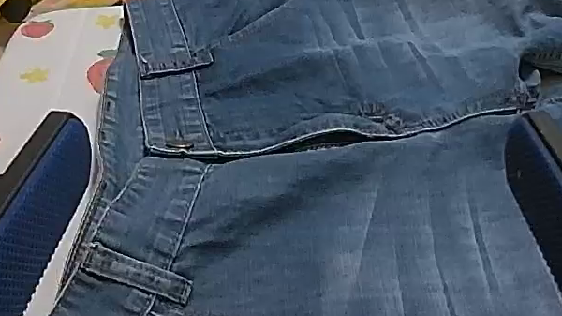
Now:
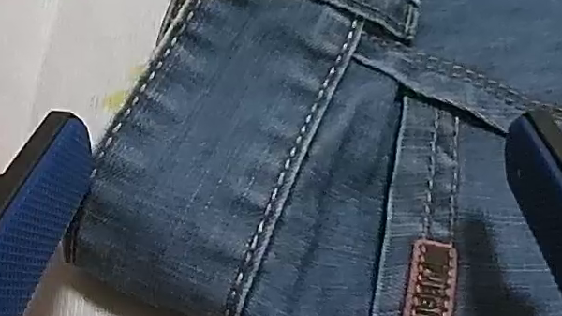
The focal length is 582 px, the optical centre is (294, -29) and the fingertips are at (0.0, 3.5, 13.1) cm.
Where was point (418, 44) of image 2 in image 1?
[189, 305]
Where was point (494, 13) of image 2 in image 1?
[243, 283]
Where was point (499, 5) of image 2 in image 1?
[247, 278]
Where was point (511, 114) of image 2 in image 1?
out of view
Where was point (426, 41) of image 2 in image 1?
[195, 303]
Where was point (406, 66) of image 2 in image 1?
out of view
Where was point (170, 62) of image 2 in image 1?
[58, 314]
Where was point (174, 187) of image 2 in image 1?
out of view
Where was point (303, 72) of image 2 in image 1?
out of view
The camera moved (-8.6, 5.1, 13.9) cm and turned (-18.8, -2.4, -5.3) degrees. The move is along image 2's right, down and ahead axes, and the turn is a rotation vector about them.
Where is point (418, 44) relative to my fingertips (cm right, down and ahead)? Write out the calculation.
Same point in image 1: (189, 305)
Lens distortion: too large to triangulate
Estimated depth ≈ 15.9 cm
Right of the camera = (x - centre x) × depth / focal length = (418 - 294) × 15.9 / 582 = 3.4 cm
Down from the camera = (y - centre y) × depth / focal length = (44 - (-29)) × 15.9 / 582 = 2.0 cm
Offset = (right, down, depth) - fingertips = (3.4, 2.0, 15.9) - (0.0, 3.5, 13.1) = (3.4, -1.5, 2.8) cm
Between the fingers? no
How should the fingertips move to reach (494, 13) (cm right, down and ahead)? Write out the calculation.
Same point in image 1: (243, 283)
Lens distortion: too large to triangulate
Estimated depth ≈ 16.6 cm
Right of the camera ≈ 6.0 cm
Down from the camera ≈ 1.2 cm
Offset = (right, down, depth) - fingertips = (6.0, 1.2, 16.6) - (0.0, 3.5, 13.1) = (6.0, -2.3, 3.5) cm
Between the fingers? no
